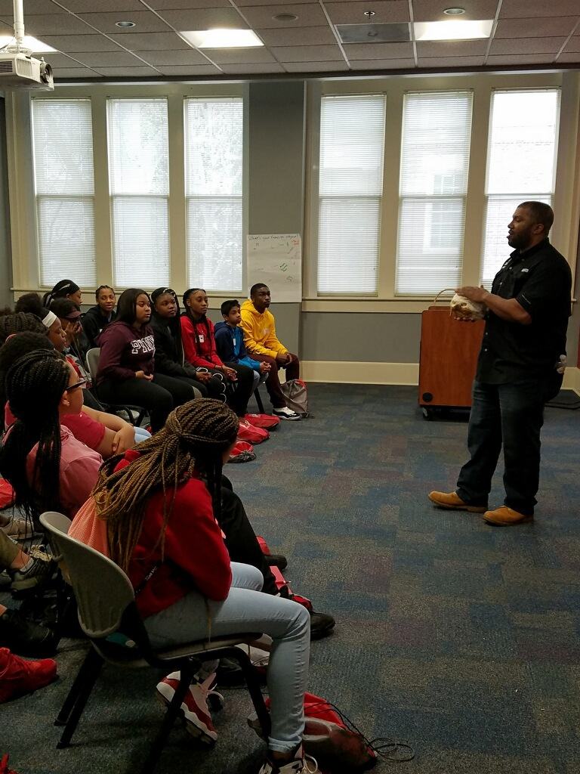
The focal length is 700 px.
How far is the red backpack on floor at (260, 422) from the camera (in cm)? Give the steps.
Opposite edges: (245, 414), (278, 425)
Real size ≈ 28.0 cm
Size in pixels = √((278 − 245)² + (425 − 414)²) = 35 px
Distance from the camera = focal length × real size / size in pixels = 700 × 28.0 / 35 = 560.0 cm
